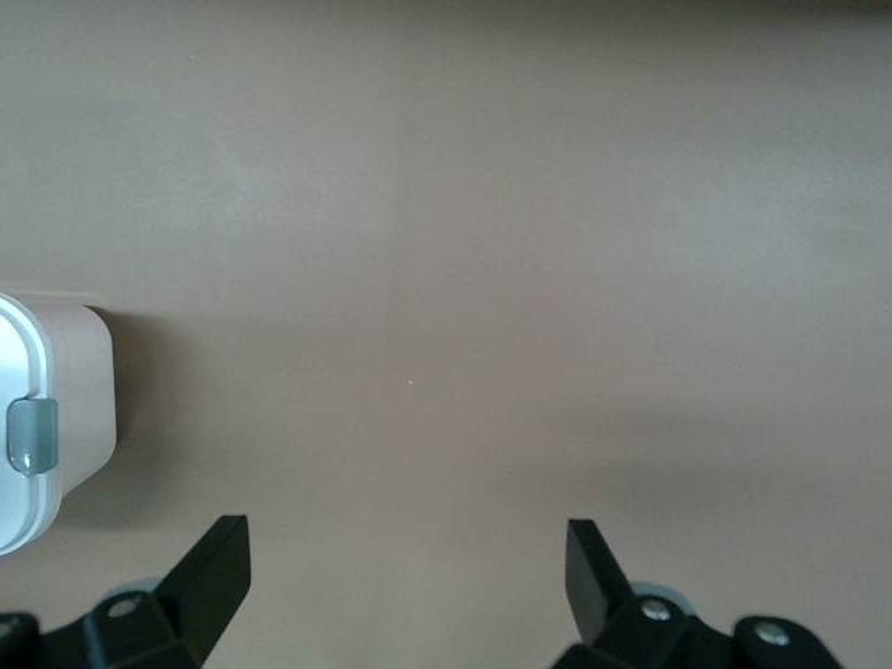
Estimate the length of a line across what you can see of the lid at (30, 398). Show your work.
Real size ≈ 19.7 cm
Edges: (30, 314), (30, 540)
Size in pixels = 540 - 314 = 226 px
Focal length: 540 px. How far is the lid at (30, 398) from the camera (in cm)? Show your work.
Distance from the camera = focal length · real size / size in pixels = 540 · 19.7 / 226 = 47.1 cm
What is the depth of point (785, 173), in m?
0.59
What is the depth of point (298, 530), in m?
0.63
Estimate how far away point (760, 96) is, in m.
0.58
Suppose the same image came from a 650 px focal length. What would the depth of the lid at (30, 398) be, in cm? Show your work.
Distance from the camera = focal length · real size / size in pixels = 650 · 19.7 / 226 = 56.7 cm
